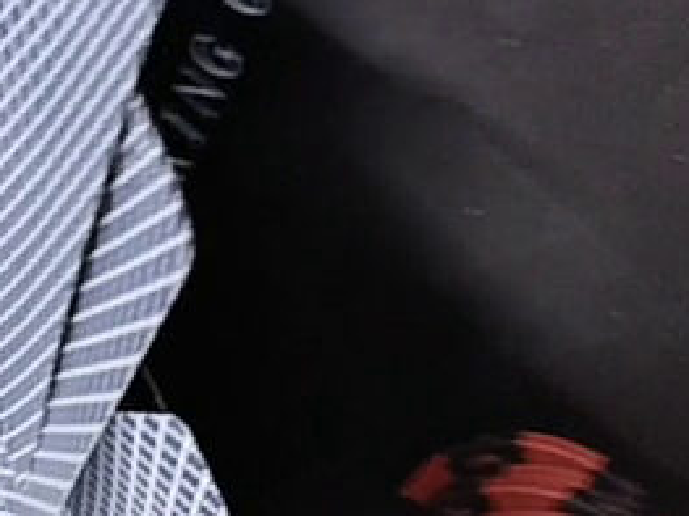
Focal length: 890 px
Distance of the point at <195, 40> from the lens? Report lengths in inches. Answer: The z-distance from the camera to the point at <195, 40> is 4.5 in.
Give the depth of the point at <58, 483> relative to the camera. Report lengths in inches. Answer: The point at <58, 483> has a depth from the camera of 5.3 in.
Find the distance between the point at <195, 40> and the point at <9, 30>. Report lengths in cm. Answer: The segment joining the point at <195, 40> and the point at <9, 30> has a length of 2.5 cm.
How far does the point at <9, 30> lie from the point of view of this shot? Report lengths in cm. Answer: From the lens, the point at <9, 30> is about 11.1 cm away.
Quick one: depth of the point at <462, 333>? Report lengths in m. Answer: From where the picture was taken, the point at <462, 333> is about 0.108 m away.
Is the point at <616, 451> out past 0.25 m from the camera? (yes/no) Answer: no
